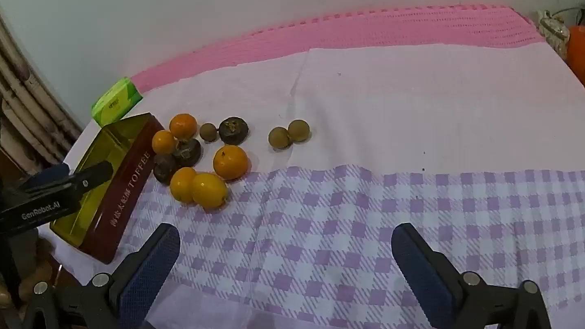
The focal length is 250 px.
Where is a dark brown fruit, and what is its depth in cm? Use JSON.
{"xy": [233, 130], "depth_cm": 29.2}
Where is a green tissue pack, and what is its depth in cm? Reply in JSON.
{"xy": [113, 106], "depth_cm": 49.7}
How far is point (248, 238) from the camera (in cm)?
21.9
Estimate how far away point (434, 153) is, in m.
0.21
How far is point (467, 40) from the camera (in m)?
0.30
